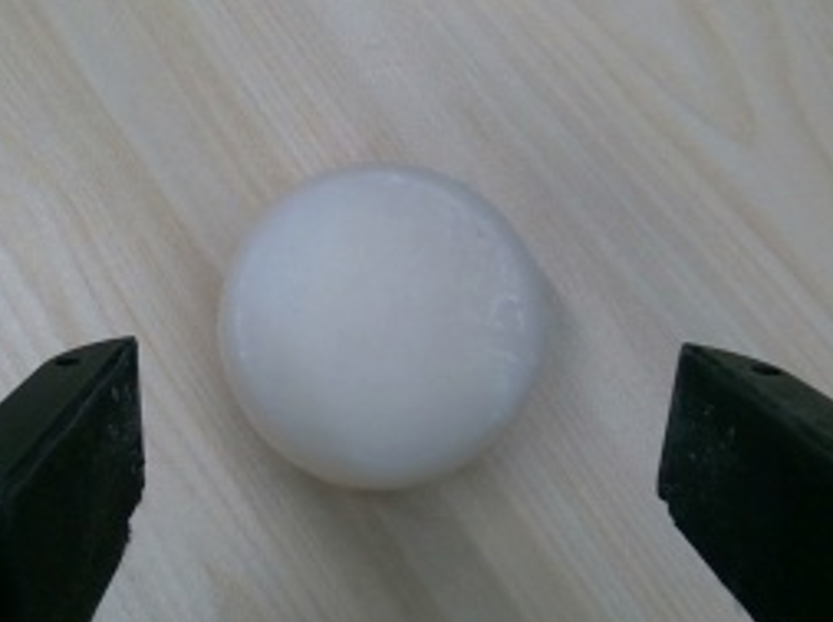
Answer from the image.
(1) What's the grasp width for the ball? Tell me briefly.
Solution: A gripper closing on the ball needs an opening of about 64 mm.
